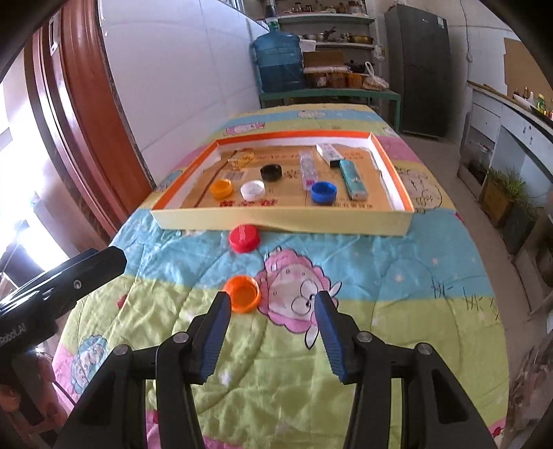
Q1. Scanning the photo from top to bottom, do you reach the round blue plastic cap at (323, 192) before the orange cap at (242, 289)?
A1. Yes.

Q2. Turn the image a quarter turn anticlockwise: which of the orange cap at (242, 289) or the round blue plastic cap at (323, 192) is then nearer the right-hand edge?
A2. The orange cap.

